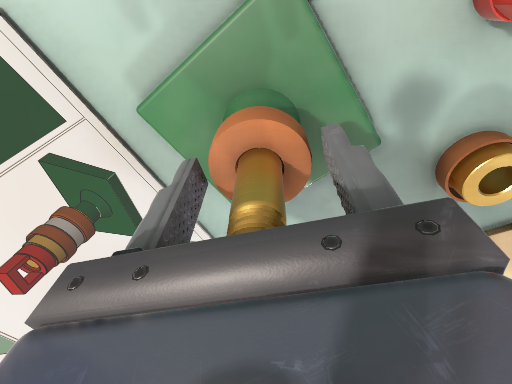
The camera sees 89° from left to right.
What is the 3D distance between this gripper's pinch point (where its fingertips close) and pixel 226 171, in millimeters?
24

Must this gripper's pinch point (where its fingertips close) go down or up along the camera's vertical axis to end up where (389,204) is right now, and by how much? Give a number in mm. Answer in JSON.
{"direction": "down", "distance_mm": 25}

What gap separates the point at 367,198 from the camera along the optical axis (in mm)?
87

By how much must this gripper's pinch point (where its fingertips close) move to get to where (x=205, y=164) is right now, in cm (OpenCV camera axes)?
(-4.3, -0.1, 5.2)

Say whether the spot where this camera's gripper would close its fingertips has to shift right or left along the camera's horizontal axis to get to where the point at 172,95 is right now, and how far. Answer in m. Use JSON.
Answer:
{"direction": "left", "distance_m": 0.059}

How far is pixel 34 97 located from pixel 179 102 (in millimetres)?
95

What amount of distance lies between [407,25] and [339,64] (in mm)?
49

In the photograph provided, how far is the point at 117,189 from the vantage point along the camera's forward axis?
209mm

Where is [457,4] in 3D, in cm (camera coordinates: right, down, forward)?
(12.1, -11.2, 15.6)

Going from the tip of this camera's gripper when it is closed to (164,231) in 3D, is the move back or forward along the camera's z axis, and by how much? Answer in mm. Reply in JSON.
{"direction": "back", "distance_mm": 49}

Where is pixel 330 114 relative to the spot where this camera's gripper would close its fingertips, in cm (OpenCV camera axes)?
(4.9, -3.3, 2.5)

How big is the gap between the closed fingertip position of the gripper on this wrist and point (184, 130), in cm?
7.0

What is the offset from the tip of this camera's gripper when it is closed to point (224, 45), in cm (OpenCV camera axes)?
(-2.2, -6.8, 0.2)

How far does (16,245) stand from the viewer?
0.164 metres

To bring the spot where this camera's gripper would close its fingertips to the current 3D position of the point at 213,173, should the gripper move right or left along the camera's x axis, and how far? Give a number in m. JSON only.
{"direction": "left", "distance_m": 0.026}

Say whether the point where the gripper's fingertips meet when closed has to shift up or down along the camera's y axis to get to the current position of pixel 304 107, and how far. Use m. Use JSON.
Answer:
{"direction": "up", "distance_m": 0.037}

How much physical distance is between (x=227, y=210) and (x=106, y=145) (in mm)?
118

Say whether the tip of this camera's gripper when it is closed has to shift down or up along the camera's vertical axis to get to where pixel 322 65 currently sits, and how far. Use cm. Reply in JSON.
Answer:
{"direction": "up", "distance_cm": 5.8}

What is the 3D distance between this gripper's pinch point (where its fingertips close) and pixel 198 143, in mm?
64

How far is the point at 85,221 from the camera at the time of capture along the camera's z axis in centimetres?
19.2
